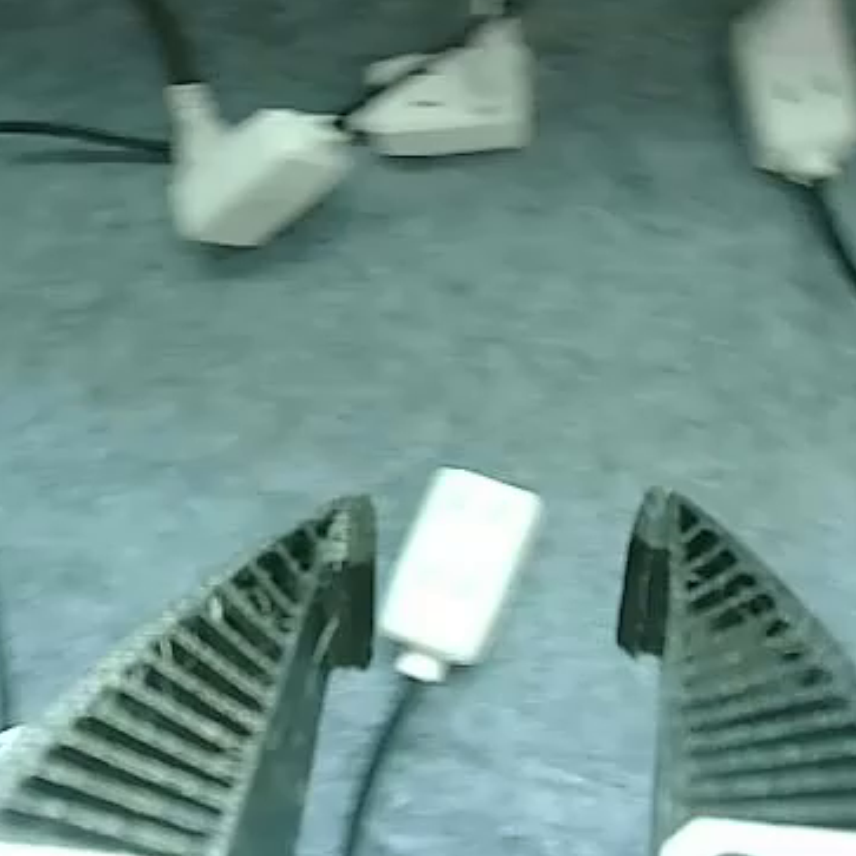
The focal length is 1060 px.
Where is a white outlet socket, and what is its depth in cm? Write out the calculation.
Pixel: (465, 569)
Edge pixels: (411, 674), (495, 480)
Size in pixels = √((495 - 411)² + (674 - 480)²) = 211 px
Actual size ≈ 6.1 cm
Depth = focal length × actual size / size in pixels = 1060 × 6.1 / 211 = 30.6 cm
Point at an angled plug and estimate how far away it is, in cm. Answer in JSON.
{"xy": [251, 173], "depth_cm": 34.1}
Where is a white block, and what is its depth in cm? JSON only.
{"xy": [451, 112], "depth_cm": 35.4}
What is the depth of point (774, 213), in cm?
34.5
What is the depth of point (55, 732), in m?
0.090
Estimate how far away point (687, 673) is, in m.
0.100
